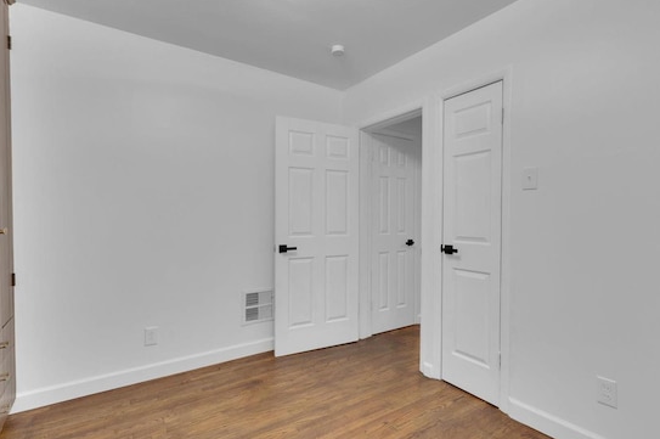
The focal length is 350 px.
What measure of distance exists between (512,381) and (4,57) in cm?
330

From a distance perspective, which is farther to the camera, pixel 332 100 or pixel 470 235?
pixel 332 100

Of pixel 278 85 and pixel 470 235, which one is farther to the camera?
pixel 278 85

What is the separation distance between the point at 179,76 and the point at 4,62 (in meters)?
1.07

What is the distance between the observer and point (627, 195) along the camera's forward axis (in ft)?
5.24

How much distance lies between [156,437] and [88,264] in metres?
1.23

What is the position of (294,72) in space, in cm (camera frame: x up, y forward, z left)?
(132, 321, 31)

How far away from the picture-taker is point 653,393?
1.51m

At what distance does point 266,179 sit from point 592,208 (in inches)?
93.7

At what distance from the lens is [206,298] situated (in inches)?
113

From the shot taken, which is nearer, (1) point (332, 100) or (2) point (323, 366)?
(2) point (323, 366)

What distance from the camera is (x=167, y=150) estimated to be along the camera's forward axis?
8.96 feet

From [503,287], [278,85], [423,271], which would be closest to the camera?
[503,287]

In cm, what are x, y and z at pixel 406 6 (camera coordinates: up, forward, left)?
(131, 217, -48)

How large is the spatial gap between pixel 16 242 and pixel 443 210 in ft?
9.08

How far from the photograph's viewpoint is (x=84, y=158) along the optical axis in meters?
2.46

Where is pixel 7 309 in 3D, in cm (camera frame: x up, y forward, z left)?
(-46, 189, 164)

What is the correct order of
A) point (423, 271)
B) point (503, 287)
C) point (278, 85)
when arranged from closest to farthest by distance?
1. point (503, 287)
2. point (423, 271)
3. point (278, 85)

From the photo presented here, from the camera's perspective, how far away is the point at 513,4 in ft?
6.81

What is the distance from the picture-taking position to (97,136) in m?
2.50

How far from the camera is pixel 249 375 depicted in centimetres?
267

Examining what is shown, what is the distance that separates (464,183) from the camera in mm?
2370

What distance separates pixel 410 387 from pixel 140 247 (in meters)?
2.17
